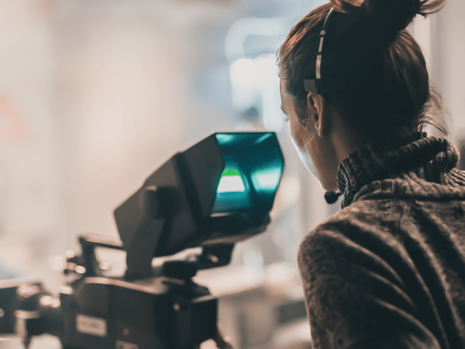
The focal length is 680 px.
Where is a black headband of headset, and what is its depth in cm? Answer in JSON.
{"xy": [318, 79], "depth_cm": 91.9}
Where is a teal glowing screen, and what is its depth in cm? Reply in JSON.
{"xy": [248, 171], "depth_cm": 114.7}
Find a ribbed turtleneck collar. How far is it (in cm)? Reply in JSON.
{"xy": [395, 163], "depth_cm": 89.4}
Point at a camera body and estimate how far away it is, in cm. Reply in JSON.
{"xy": [114, 321], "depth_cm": 116.6}
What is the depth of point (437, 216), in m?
0.856
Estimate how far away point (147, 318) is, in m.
1.117
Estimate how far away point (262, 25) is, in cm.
279.1
